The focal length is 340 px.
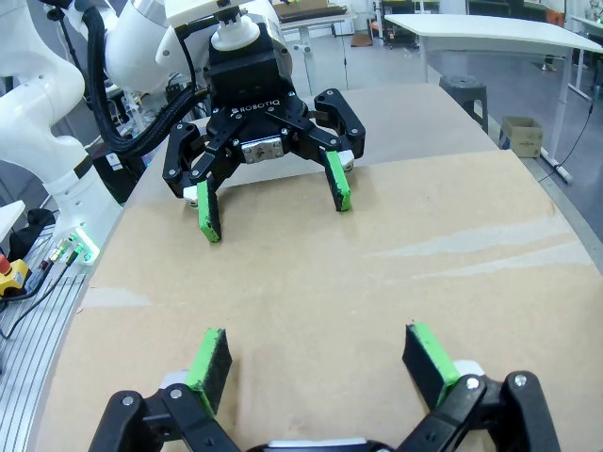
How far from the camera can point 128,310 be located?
0.183m

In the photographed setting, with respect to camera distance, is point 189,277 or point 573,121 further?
point 573,121

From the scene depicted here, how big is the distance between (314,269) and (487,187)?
0.153 meters

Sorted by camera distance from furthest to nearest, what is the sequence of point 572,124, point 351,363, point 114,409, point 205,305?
point 572,124 > point 205,305 > point 351,363 > point 114,409

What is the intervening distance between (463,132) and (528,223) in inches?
13.85

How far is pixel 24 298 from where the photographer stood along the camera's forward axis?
1.907 ft

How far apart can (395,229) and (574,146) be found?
8.169ft

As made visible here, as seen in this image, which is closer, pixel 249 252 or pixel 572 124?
pixel 249 252

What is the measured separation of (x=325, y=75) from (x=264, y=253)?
3722 mm

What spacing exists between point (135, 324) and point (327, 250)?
11.9cm

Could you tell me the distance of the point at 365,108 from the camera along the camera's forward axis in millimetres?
603

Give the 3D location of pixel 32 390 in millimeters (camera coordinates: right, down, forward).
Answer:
(-472, 275, 415)

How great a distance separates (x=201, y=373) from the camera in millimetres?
108

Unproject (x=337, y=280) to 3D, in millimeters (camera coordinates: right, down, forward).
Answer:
(18, 25, 176)

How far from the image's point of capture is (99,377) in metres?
0.168

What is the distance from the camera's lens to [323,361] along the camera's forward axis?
0.470 feet

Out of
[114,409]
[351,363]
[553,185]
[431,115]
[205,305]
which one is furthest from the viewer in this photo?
[553,185]

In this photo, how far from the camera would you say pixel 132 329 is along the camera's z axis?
17.2 centimetres

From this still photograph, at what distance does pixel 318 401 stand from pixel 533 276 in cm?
14.1

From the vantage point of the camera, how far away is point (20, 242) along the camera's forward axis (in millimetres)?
810

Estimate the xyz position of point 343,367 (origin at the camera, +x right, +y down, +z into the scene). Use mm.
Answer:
(18, 58, 139)

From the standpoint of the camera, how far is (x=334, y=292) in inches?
6.70

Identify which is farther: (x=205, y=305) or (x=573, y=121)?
(x=573, y=121)
